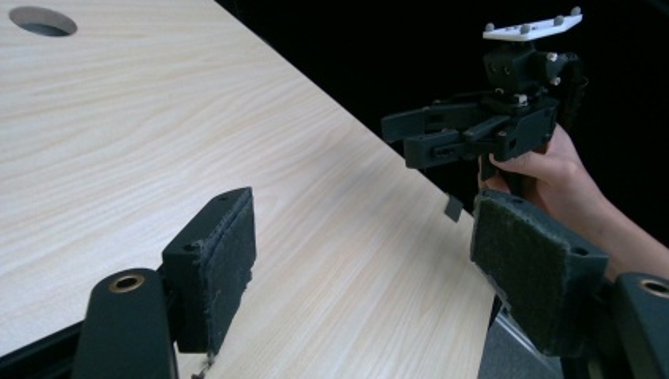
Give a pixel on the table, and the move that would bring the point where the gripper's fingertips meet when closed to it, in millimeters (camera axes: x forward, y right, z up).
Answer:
(314,168), offset (259, -31, 31)

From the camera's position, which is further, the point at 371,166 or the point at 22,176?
the point at 371,166

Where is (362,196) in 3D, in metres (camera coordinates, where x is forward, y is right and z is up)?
(0.380, 0.030, -0.007)

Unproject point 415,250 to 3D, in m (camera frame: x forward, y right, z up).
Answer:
(0.363, 0.086, -0.064)

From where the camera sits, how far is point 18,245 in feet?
0.66

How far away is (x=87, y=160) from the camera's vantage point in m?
0.26

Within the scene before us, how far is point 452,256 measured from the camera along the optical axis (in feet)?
1.26

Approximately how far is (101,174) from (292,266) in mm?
160

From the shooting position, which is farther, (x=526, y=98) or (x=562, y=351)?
(x=526, y=98)

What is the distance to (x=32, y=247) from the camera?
0.668 feet

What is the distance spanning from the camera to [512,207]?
0.09 metres

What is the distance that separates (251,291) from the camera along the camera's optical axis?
25.0 cm

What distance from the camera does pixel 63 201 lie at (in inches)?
9.03

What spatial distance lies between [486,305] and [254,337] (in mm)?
252

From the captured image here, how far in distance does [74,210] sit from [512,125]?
31.0 cm

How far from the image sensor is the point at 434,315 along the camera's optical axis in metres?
0.32

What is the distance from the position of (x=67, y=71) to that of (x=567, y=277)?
0.39 metres
